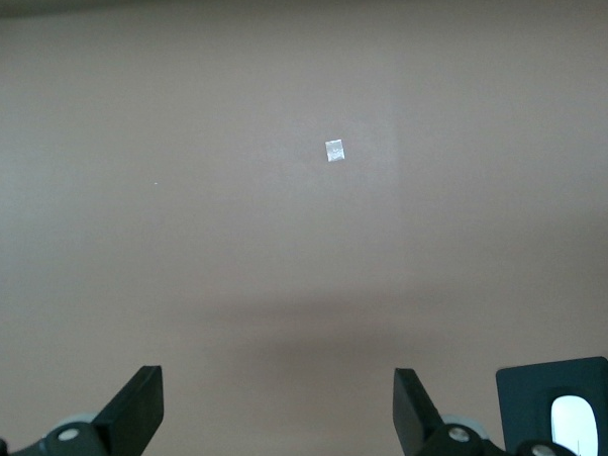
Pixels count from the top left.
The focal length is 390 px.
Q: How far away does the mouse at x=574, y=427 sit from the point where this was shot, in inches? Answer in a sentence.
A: It's 22.3 inches away.
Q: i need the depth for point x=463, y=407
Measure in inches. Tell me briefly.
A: About 23.0 inches from the camera.
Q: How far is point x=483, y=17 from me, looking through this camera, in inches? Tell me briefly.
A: Maybe 22.0 inches.
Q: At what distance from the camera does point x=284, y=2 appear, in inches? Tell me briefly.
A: 22.6 inches, roughly.
